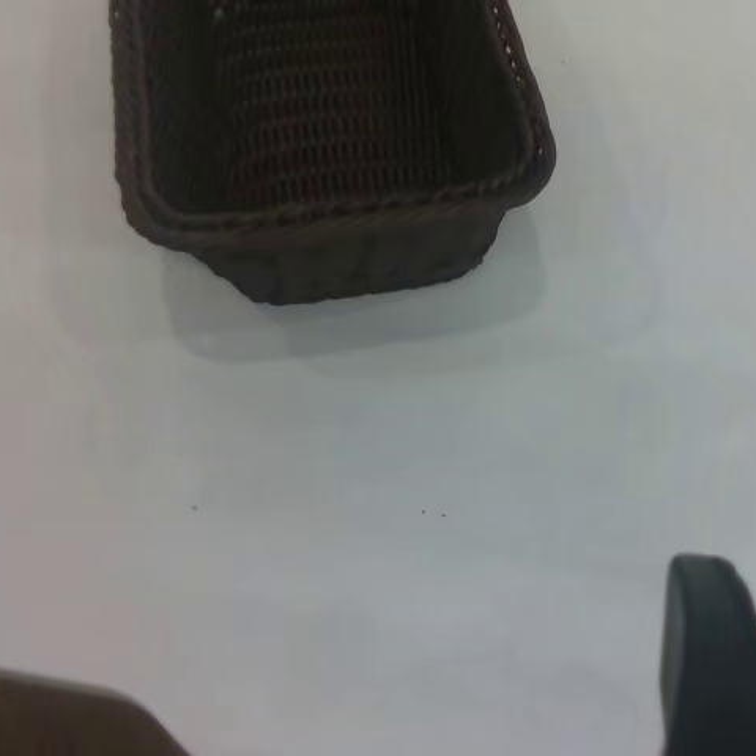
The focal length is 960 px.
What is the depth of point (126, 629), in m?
0.427
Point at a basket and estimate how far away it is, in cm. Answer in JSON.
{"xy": [329, 148], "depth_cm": 55.3}
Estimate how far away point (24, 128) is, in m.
0.575
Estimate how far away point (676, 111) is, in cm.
61.8
